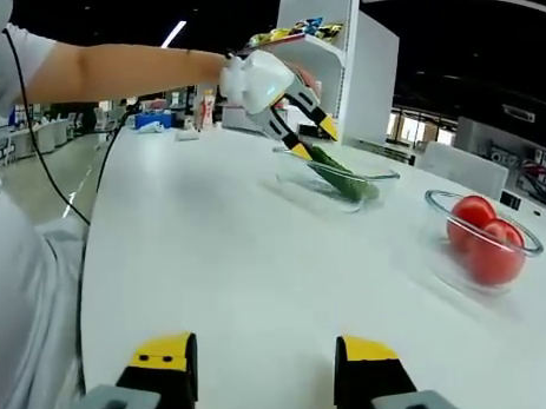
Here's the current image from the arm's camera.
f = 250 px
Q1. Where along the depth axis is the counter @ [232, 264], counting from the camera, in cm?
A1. 19.5

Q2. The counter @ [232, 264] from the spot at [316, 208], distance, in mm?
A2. 178

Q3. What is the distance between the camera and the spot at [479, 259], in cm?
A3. 17.6

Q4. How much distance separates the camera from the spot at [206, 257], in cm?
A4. 19.9

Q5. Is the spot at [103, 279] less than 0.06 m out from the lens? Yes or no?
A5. No

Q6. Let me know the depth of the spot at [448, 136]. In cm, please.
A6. 458.0

